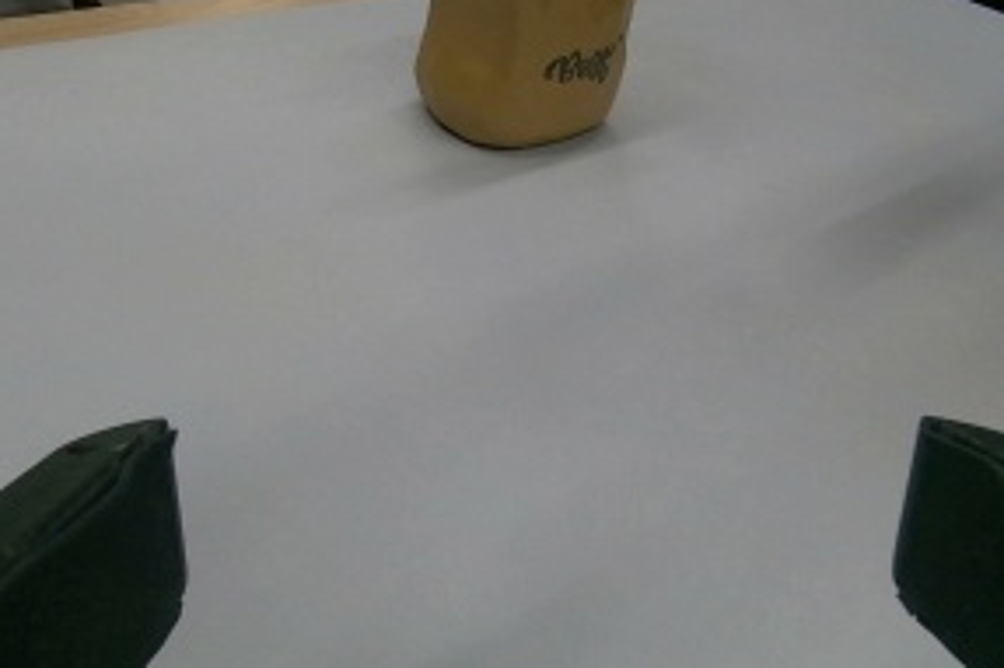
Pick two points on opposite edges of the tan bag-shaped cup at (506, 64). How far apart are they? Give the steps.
Physical size ≈ 8.0 cm
Edge pixels: (418, 64), (620, 64)
Apparent size = 620 - 418 = 202 px
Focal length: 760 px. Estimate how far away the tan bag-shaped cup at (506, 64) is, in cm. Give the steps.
Distance = focal length × physical size / apparent size = 760 × 8.0 / 202 = 30.1 cm
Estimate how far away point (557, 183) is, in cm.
28.9
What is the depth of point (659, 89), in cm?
36.4
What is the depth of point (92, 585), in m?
0.071
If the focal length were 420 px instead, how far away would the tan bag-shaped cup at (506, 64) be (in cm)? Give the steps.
Distance = focal length × physical size / apparent size = 420 × 8.0 / 202 = 16.6 cm
